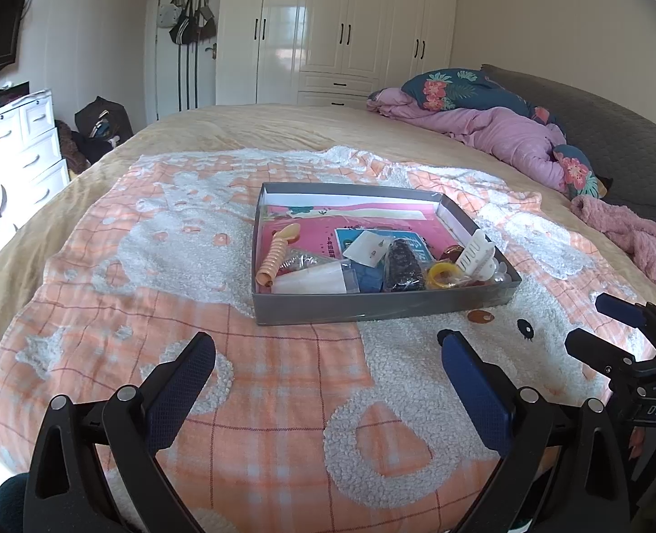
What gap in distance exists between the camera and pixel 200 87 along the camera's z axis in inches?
96.81

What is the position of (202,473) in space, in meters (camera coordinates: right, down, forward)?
(-0.082, 0.137, 0.132)

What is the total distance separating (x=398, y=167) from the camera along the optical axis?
0.528 m

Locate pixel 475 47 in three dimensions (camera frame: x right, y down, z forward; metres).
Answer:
(1.461, -2.144, 1.814)

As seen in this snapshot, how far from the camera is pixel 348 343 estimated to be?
234 millimetres

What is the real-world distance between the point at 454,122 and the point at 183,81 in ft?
9.603

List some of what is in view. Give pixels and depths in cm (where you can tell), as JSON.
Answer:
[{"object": "shallow grey box", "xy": [372, 307], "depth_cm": 24.8}, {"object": "orange spiral hair tie", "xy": [272, 263]}, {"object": "clear bag", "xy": [402, 266]}, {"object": "yellow ring", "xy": [442, 269]}]

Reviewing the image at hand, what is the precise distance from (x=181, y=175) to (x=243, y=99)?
229.5cm

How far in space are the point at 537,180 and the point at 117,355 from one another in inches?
52.04

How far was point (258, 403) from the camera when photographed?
180 millimetres

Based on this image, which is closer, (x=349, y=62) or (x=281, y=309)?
(x=281, y=309)

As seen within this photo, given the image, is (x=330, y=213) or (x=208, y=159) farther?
(x=208, y=159)

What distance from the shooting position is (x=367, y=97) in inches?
94.86

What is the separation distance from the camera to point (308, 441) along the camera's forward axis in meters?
0.163

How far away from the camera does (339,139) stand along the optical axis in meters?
0.830

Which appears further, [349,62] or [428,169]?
[349,62]

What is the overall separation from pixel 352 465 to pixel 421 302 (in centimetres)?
16.1

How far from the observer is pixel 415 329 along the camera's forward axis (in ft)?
0.848
